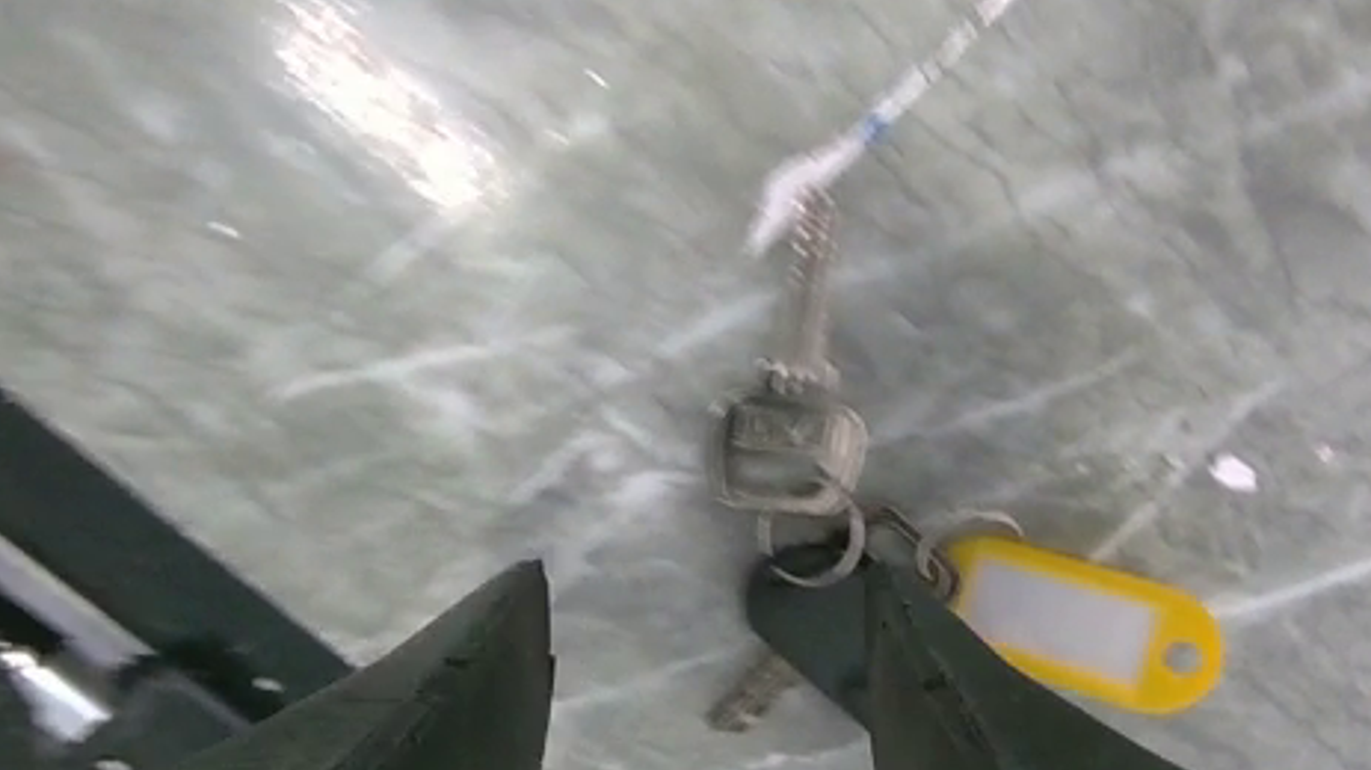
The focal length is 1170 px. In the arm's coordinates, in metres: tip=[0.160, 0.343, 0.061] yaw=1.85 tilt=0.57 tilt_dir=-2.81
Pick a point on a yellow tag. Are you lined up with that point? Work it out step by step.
Yellow tag: at (1100, 632)
Where the gripper would land: (725, 468)
Gap right in the image ~ 0.062 m
Gap up in the image ~ -0.025 m
Image right, in the arm's axes = (cos(yaw), sin(yaw)) = (cos(1.85), sin(1.85)) = (-0.276, 0.961)
Image up, in the arm's axes = (-sin(yaw), cos(yaw)) = (-0.961, -0.276)
Move = gap right * image right + gap up * image up = 0.062 * (-0.276, 0.961) + (-0.025) * (-0.961, -0.276) = (0.007, 0.066) m
Goal = tip + move = (0.160, 0.343) + (0.007, 0.066) = (0.167, 0.409) m
Distance to move = sqrt(0.007**2 + 0.066**2) = 0.066 m
Lined up (within 0.02 m)? 0.066 >= 0.02, so no
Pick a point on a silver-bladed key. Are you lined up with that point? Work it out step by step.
Silver-bladed key: at (792, 445)
Where the gripper would land: (725, 468)
Gap right in the image ~ 0.011 m
Gap up in the image ~ 0.004 m
Image right, in the arm's axes = (cos(yaw), sin(yaw)) = (cos(1.85), sin(1.85)) = (-0.276, 0.961)
Image up, in the arm's axes = (-sin(yaw), cos(yaw)) = (-0.961, -0.276)
Move = gap right * image right + gap up * image up = 0.011 * (-0.276, 0.961) + 0.004 * (-0.961, -0.276) = (-0.007, 0.009) m
Goal = tip + move = (0.160, 0.343) + (-0.007, 0.009) = (0.153, 0.352) m
Distance to move = sqrt((-0.007)**2 + 0.009**2) = 0.011 m
Lined up (within 0.02 m)? 0.011 < 0.02, so yes
